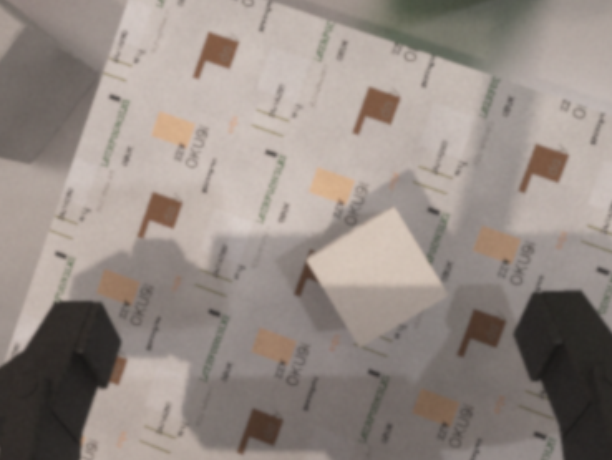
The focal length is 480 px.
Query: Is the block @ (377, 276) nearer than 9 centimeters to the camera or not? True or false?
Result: false
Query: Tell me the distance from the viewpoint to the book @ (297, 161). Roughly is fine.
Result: 14 centimeters
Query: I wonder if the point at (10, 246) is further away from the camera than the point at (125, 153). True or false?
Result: true
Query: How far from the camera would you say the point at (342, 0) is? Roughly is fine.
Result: 16 centimeters
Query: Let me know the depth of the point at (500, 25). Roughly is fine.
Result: 16 centimeters
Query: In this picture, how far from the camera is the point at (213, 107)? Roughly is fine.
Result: 14 centimeters
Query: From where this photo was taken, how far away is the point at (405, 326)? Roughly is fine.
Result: 14 centimeters
